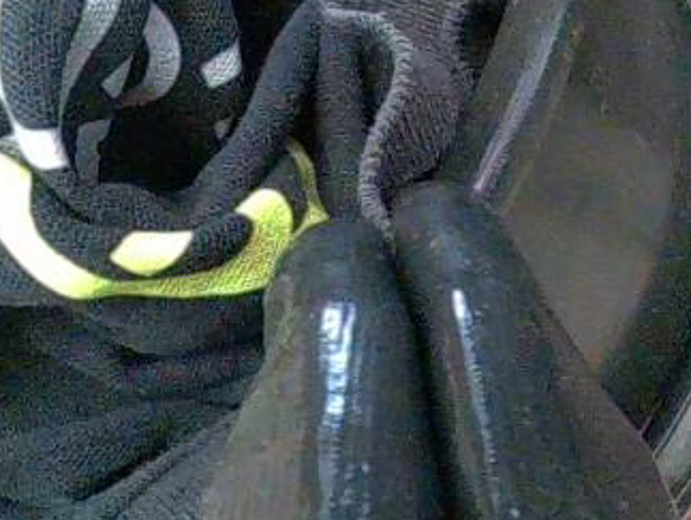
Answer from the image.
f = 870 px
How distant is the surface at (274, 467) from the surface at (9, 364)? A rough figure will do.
111mm
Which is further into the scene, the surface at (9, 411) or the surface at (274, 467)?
the surface at (9, 411)
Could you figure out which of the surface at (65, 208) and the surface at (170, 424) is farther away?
the surface at (170, 424)
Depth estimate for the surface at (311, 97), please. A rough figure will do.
133mm
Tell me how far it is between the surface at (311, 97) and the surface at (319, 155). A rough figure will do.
13mm
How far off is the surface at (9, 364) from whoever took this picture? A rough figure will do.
157mm
